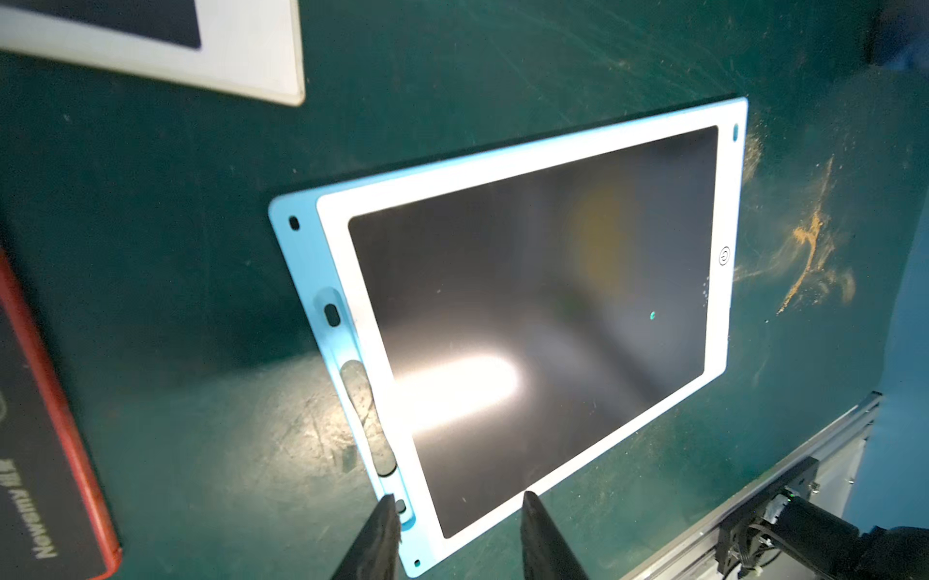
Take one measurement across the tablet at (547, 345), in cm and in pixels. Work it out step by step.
Actual size ≈ 19.3 cm
Edges: (505, 147), (575, 470)
Apparent size = √((575 − 505)² + (470 − 147)²) = 330 px
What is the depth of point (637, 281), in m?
0.202
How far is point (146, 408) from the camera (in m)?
0.114
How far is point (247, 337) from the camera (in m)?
0.122
